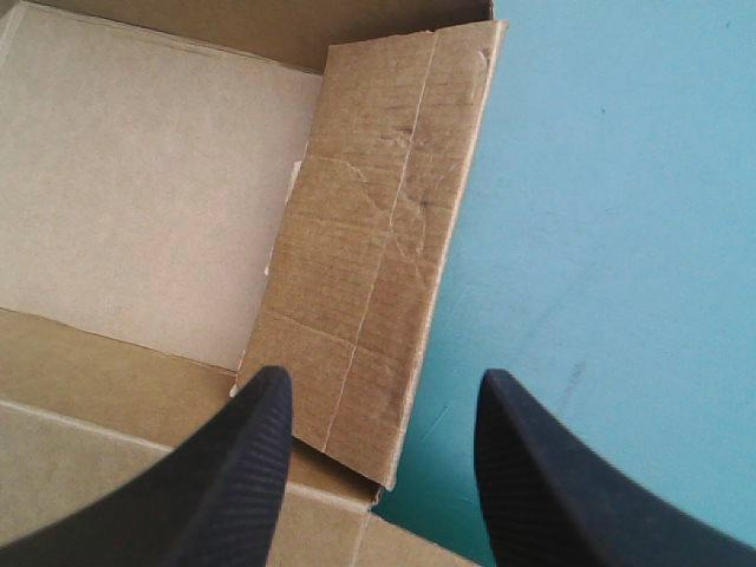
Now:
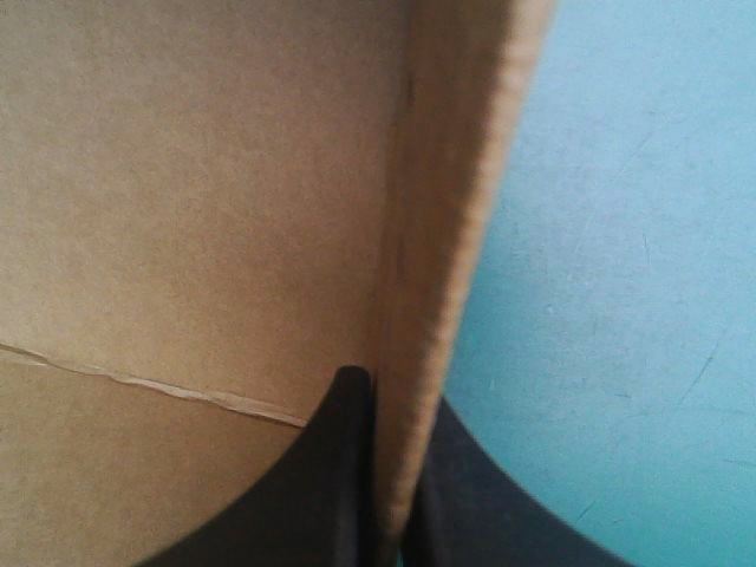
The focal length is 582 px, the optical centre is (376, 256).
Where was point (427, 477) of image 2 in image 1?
on the gripper
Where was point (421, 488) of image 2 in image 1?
on the gripper
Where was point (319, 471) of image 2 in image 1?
on the gripper
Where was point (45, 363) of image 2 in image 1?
out of view
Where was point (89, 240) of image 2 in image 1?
out of view
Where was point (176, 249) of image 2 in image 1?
out of view
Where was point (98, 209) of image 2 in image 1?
out of view
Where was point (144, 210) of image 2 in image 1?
out of view
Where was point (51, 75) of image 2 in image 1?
out of view
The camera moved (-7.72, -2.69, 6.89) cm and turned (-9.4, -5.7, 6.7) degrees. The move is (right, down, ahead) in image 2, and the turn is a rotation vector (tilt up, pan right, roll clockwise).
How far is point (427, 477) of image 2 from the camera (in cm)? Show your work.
Same point in image 1: it moves with the camera, so can't triangulate
Depth ≈ 7.9 cm
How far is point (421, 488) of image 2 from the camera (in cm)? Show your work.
Same point in image 1: it moves with the camera, so can't triangulate
Depth ≈ 7.8 cm
